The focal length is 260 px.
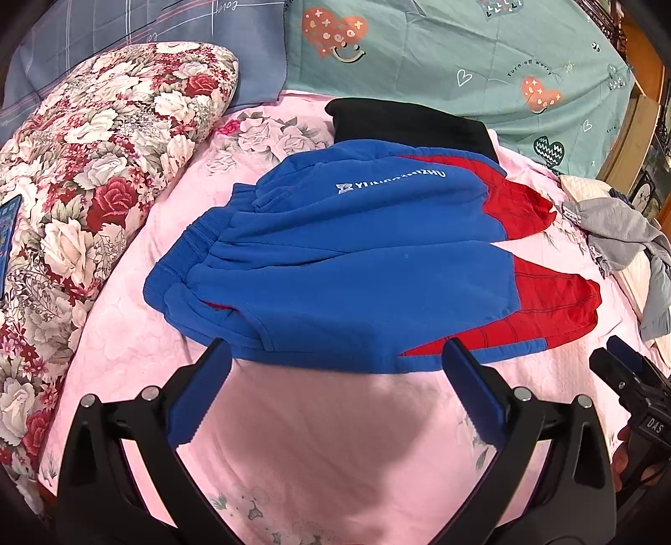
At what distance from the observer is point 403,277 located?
254 millimetres

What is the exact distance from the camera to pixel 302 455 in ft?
0.49

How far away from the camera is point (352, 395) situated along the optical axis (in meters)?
0.18

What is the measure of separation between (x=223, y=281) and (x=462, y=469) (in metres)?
0.26

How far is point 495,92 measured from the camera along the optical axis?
1.533 feet

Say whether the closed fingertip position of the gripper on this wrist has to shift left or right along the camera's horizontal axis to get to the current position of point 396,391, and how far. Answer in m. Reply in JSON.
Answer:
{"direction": "right", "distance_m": 0.051}

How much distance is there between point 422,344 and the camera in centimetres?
21.1

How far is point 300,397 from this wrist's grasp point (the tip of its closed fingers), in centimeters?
8.7

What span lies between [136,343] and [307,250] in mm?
195

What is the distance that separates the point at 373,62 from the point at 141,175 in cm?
55.2

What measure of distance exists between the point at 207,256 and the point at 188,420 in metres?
0.19

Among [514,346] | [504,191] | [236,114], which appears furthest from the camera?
[236,114]

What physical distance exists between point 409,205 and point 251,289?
0.667ft

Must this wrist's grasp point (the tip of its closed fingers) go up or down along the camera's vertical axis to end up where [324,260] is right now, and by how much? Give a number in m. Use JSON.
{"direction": "up", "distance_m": 0.041}

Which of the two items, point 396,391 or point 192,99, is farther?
point 192,99

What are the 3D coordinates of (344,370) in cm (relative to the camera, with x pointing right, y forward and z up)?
(0.7, 19.5, -8.3)

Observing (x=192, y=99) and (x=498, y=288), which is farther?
(x=192, y=99)

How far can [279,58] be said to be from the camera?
0.41 m

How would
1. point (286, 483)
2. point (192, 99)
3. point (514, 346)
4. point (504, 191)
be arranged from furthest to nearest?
point (504, 191)
point (192, 99)
point (514, 346)
point (286, 483)

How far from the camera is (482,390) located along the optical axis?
0.07 metres

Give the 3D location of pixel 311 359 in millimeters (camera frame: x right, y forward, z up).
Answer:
(-18, 191, -72)

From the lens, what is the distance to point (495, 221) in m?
0.35

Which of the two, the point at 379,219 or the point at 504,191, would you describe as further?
the point at 504,191

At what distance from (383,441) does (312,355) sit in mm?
90

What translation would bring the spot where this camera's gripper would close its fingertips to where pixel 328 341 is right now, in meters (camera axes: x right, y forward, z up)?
(-0.005, 0.068, -0.024)

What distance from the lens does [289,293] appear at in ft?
0.72

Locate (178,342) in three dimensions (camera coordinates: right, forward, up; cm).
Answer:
(-14.1, 19.4, -6.8)
